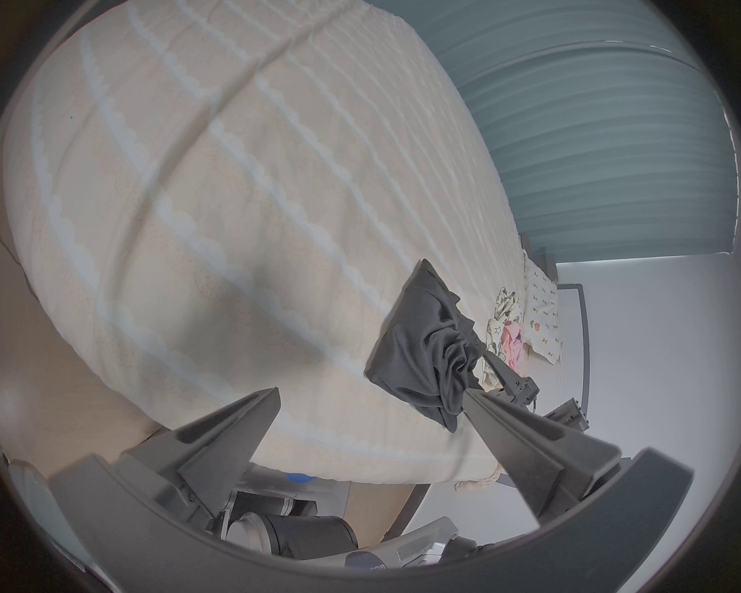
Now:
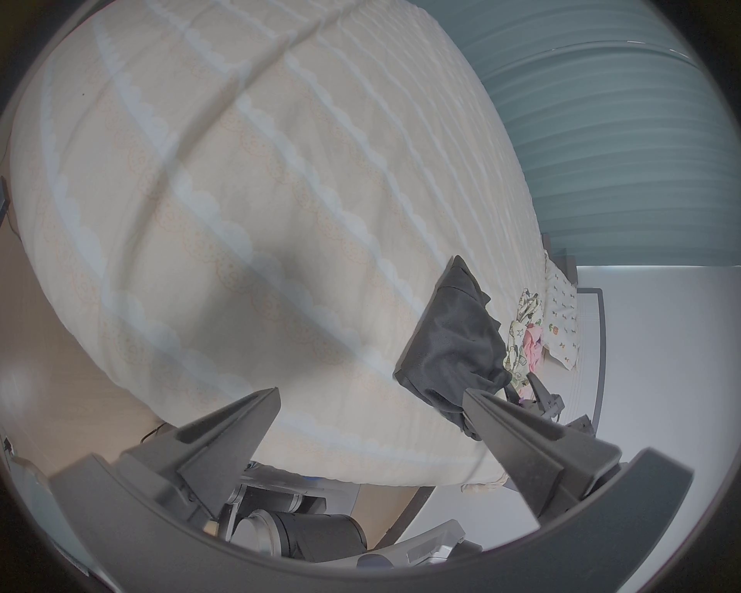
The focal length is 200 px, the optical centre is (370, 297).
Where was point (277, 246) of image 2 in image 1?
[248, 258]
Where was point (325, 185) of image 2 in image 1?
[292, 200]
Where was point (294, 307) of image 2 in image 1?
[265, 312]
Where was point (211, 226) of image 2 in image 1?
[190, 242]
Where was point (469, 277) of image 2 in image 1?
[435, 279]
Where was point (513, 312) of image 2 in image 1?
[490, 310]
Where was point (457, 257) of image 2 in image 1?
[424, 260]
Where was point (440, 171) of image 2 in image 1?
[406, 179]
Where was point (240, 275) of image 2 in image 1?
[216, 285]
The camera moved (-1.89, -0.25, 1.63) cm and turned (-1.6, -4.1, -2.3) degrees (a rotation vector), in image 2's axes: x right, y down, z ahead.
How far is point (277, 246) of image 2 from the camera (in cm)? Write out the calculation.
In image 1: (248, 258)
Lens distortion: too large to triangulate
Estimated depth: about 12.8 cm
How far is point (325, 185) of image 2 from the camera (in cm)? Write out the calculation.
In image 1: (292, 200)
Lens distortion: too large to triangulate
Estimated depth: about 14.9 cm
